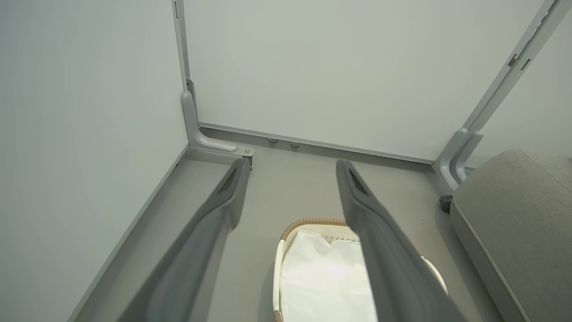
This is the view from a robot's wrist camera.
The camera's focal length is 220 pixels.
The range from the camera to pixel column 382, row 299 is 6.0 centimeters.
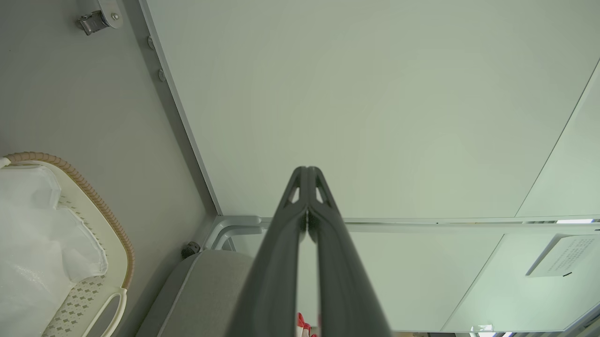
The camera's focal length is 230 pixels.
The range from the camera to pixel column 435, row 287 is 102.4 centimeters.
